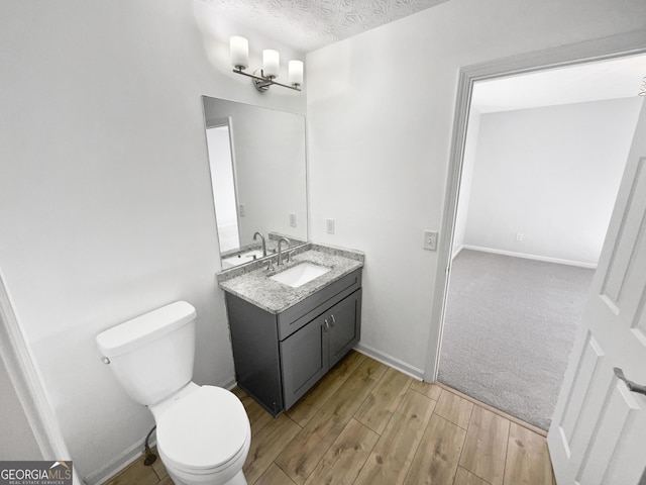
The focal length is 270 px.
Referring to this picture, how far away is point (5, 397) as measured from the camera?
0.53 meters

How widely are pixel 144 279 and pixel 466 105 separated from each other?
1.93 metres

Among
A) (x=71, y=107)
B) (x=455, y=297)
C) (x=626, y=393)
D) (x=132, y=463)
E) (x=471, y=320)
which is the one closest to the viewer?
(x=626, y=393)

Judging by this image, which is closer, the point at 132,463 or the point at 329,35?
the point at 132,463

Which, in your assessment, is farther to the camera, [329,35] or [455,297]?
[455,297]

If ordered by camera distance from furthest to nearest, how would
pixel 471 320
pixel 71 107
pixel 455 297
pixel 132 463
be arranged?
pixel 455 297 → pixel 471 320 → pixel 132 463 → pixel 71 107

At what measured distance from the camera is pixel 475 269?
13.2 feet

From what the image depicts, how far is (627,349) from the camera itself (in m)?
0.91

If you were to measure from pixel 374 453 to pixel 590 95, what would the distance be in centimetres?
462

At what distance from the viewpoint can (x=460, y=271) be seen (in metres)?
3.95

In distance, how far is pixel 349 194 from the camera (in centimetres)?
200

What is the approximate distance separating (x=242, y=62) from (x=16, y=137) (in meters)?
1.00

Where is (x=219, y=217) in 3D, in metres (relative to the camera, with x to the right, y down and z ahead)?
(-0.64, -0.15, 1.66)

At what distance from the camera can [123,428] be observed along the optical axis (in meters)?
1.40

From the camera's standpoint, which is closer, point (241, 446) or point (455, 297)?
point (241, 446)

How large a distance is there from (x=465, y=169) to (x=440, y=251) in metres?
3.31

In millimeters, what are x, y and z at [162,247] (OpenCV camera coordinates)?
(-852, 24, 1416)

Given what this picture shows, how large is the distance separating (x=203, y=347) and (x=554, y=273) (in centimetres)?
464

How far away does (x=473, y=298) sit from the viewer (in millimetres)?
3148

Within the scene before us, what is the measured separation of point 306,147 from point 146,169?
1.16m

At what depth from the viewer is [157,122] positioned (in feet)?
4.30

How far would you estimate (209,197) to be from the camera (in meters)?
1.57

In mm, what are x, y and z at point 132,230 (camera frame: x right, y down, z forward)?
(-924, -56, 1299)
